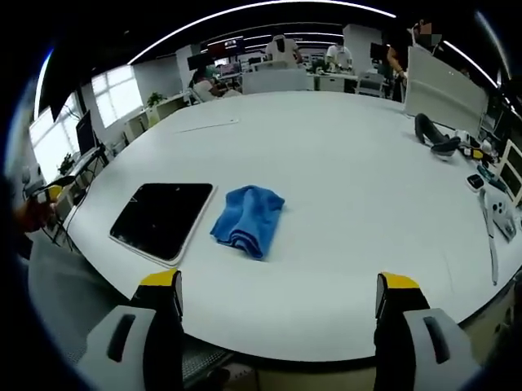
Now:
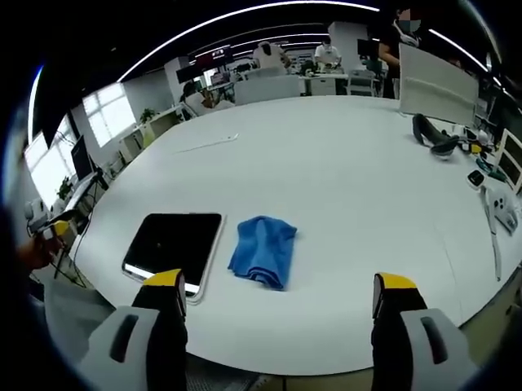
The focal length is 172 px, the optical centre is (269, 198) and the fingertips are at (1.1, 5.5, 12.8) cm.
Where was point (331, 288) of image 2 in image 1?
[315, 264]
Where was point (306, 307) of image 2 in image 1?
[286, 281]
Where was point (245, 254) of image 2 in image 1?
[229, 220]
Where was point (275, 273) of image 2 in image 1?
[255, 238]
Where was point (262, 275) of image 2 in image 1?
[242, 240]
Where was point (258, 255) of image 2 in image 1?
[241, 221]
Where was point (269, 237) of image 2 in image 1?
[256, 205]
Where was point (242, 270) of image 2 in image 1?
[224, 235]
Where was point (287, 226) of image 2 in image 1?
[275, 196]
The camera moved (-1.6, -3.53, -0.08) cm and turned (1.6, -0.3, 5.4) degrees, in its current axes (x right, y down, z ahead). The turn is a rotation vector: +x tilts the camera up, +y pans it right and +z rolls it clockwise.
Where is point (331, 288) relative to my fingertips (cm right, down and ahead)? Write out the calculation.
In image 1: (315, 264)
Lens distortion: too large to triangulate
Estimated depth ≈ 17.7 cm
Right of the camera ≈ 7.5 cm
Down from the camera ≈ 10.9 cm
Offset = (right, down, depth) - fingertips = (7.5, 10.9, 17.7) - (1.1, 5.5, 12.8) = (6.4, 5.4, 4.9) cm
Between the fingers? no
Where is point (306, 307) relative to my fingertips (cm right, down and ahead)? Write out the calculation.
In image 1: (286, 281)
Lens distortion: too large to triangulate
Estimated depth ≈ 16.7 cm
Right of the camera ≈ 4.2 cm
Down from the camera ≈ 12.7 cm
Offset = (right, down, depth) - fingertips = (4.2, 12.7, 16.7) - (1.1, 5.5, 12.8) = (3.1, 7.2, 3.9) cm
Between the fingers? no
